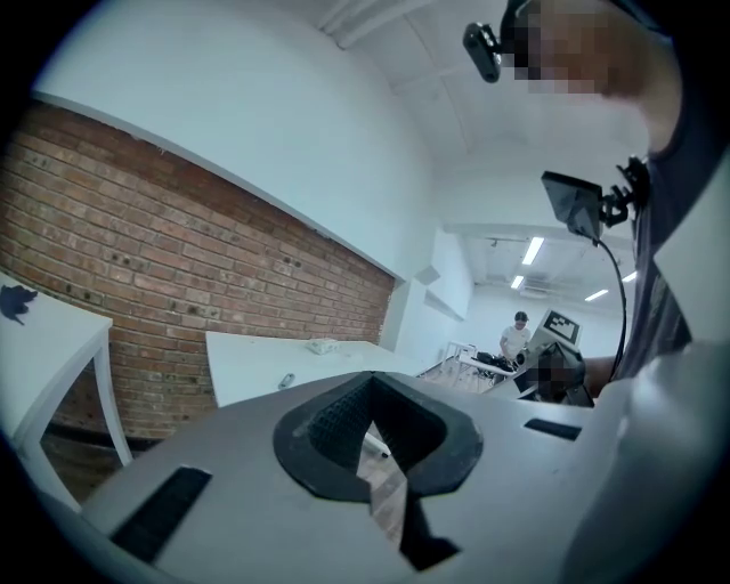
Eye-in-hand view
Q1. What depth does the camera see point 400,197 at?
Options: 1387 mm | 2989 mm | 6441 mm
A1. 1387 mm

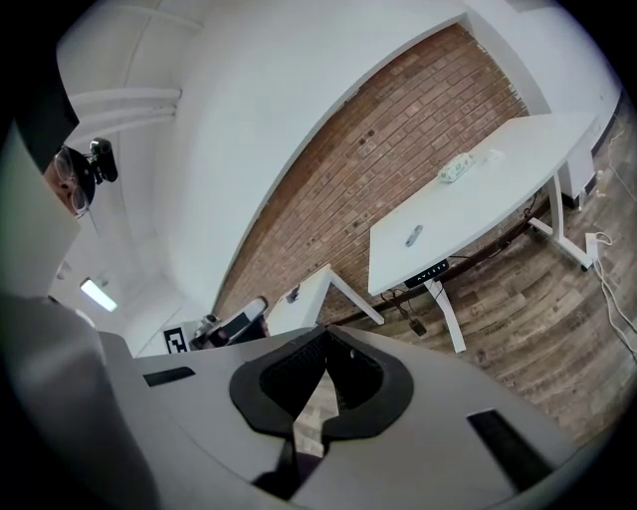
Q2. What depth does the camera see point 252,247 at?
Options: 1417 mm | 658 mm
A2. 1417 mm

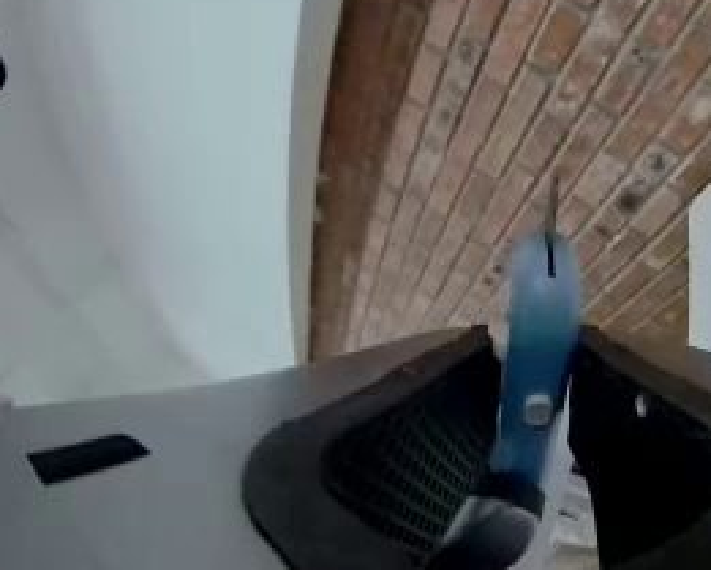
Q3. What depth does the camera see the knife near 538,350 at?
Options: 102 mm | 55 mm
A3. 102 mm

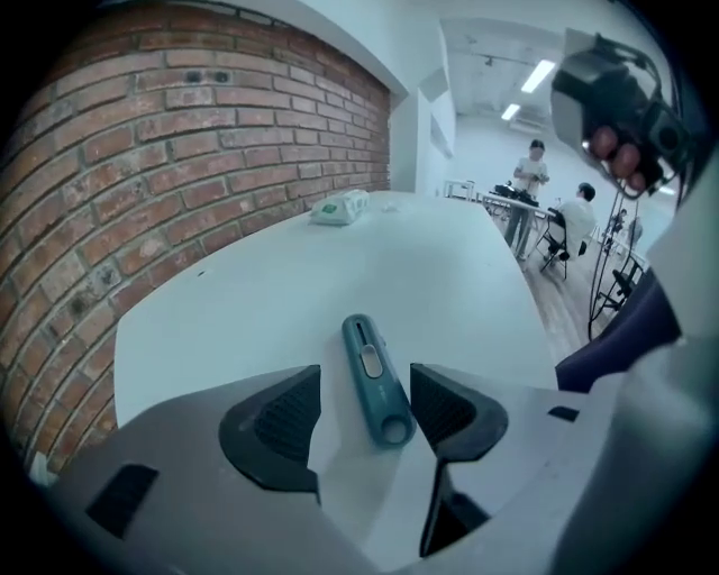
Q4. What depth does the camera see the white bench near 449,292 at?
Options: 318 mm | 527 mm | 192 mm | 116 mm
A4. 192 mm

